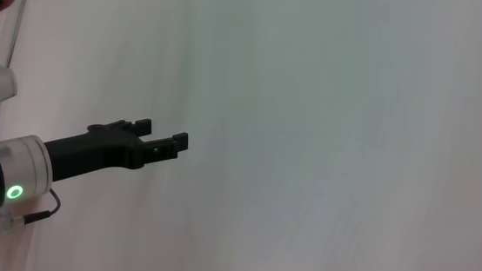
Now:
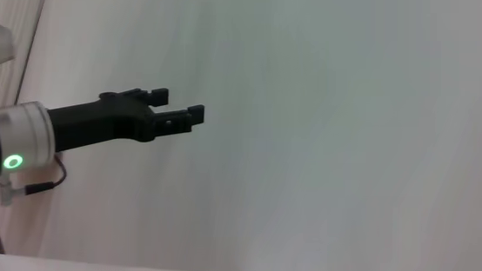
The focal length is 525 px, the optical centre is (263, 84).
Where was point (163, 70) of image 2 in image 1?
[143, 99]
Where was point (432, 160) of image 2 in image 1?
[402, 175]
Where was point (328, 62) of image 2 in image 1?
[303, 87]
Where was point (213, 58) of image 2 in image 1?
[193, 86]
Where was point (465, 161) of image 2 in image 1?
[432, 175]
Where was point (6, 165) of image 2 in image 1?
[8, 196]
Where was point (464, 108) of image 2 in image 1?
[428, 126]
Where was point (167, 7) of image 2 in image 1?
[146, 38]
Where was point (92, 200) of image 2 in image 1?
[75, 231]
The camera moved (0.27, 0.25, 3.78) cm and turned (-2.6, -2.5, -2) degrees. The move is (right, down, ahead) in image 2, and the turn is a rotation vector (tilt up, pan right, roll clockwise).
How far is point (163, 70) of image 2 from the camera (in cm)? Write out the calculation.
Match in image 1: (143, 99)
Lens distortion: small
Corrected for the turn = (143, 99) rotated by (2.6, 2.5, 2) degrees = (167, 71)
Parallax in x = 167 - 163 = 4 px, too small to triangulate
Depth by eye ~ 104.1 cm
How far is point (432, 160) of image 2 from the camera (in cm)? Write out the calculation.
Match in image 1: (402, 175)
Lens distortion: small
Corrected for the turn = (402, 175) rotated by (2.6, 2.5, 2) degrees = (423, 157)
Parallax in x = 423 - 432 = -9 px, too small to triangulate
Depth by eye ~ 53.5 cm
